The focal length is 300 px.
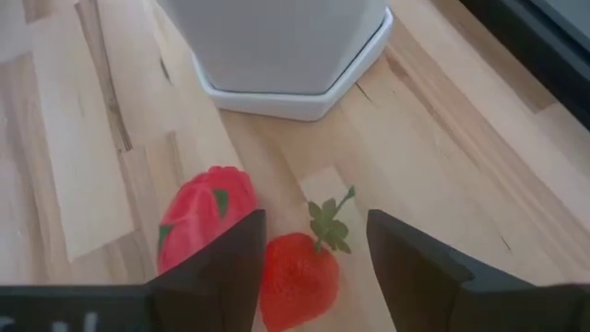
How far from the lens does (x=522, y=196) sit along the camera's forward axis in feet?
0.51

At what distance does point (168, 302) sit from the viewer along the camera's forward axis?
0.04 meters

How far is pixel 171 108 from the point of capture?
0.651ft

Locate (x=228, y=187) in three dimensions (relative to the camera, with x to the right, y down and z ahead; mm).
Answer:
(-29, 9, 136)

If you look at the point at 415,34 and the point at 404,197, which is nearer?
the point at 404,197

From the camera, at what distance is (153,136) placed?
19.3 cm

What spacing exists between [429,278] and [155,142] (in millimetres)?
176

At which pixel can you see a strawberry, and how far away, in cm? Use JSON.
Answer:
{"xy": [297, 278], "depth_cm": 12.3}

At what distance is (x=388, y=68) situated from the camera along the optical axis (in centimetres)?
19.0

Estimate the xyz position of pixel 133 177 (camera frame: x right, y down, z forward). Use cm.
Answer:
(-9.8, 0.6, 18.4)

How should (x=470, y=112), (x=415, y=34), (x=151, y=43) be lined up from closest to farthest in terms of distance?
(x=470, y=112) < (x=415, y=34) < (x=151, y=43)

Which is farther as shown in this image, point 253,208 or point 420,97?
point 420,97

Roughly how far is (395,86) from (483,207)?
8.5cm

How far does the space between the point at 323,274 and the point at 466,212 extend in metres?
0.09

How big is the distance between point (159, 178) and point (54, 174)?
0.240 feet

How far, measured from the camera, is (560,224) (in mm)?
148

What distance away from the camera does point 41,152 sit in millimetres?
198

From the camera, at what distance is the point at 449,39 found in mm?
193

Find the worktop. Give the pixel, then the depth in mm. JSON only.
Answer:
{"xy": [442, 184], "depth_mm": 161}
